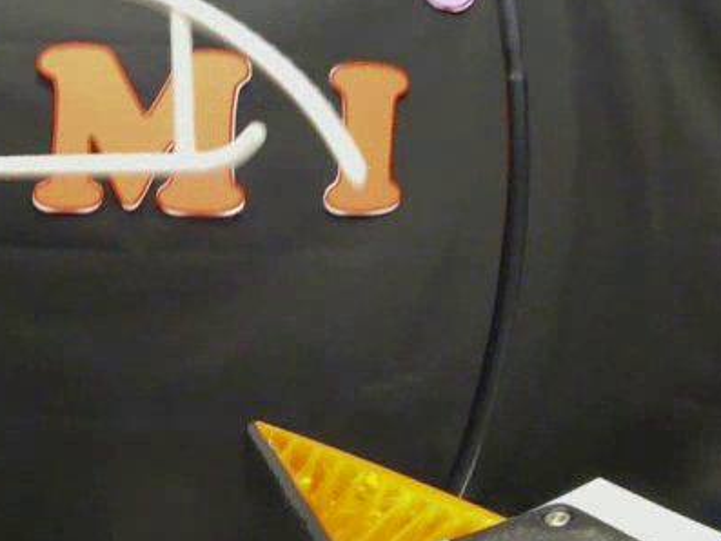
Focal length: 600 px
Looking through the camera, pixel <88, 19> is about 831 millimeters away.
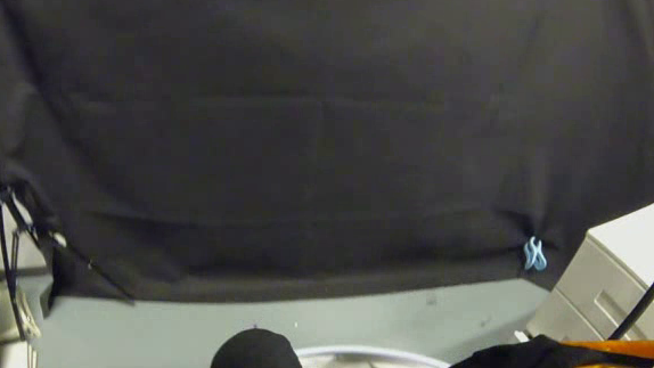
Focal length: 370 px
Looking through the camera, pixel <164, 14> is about 558 millimeters away.
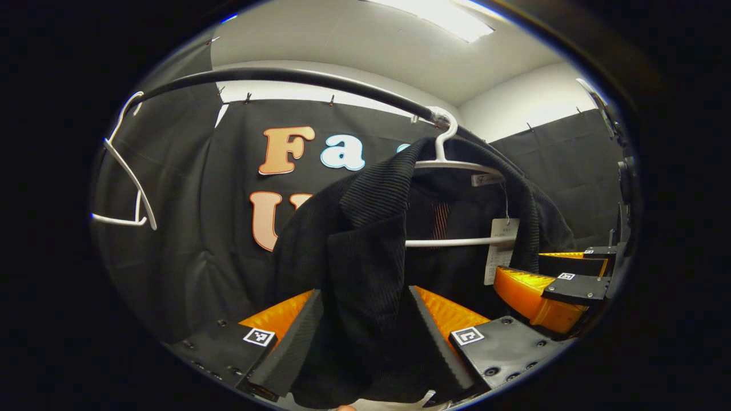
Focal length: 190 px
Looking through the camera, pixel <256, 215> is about 729 millimeters away.
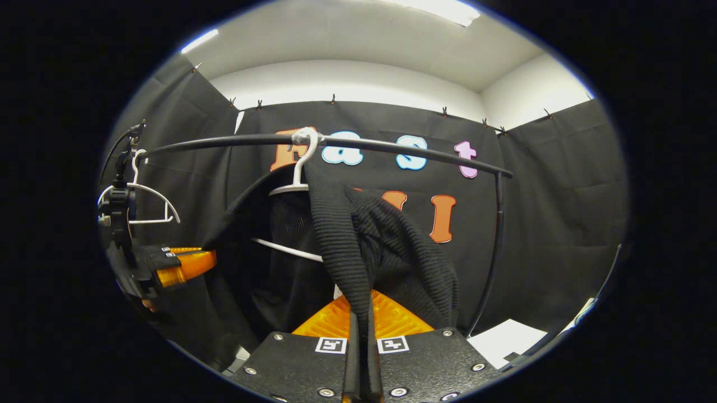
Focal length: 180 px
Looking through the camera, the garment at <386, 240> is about 156 millimeters away.
